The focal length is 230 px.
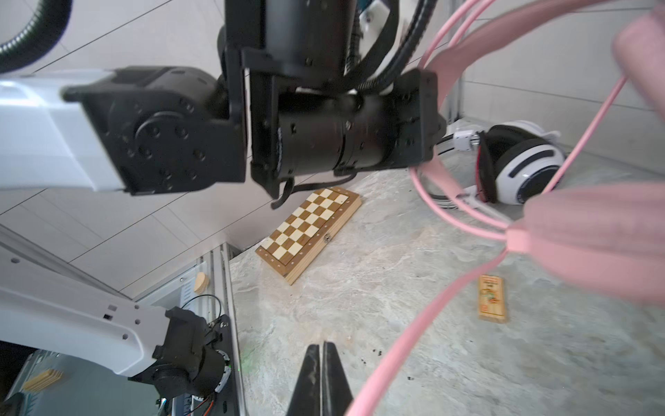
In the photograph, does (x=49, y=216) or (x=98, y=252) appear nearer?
(x=49, y=216)

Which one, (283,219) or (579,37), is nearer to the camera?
(579,37)

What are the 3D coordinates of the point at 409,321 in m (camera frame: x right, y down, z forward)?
(0.134, 0.137, 0.352)

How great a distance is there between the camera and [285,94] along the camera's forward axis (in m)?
0.149

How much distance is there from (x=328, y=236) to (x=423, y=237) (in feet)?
0.614

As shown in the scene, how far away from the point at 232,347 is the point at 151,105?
1.348 feet

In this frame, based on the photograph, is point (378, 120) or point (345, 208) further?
point (345, 208)

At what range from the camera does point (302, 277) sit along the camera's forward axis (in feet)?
1.559

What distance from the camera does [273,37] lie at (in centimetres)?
12.3

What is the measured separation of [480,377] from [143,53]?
0.678 metres

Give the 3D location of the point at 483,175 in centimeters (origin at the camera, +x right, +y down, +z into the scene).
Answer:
(27.7, -7.6, 39.6)

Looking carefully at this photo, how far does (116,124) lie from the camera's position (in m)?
0.118

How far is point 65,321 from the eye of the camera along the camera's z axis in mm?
220

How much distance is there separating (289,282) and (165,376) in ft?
0.750

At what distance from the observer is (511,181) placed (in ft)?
1.192

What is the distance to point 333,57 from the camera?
0.432 feet

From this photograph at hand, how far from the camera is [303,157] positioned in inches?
6.27

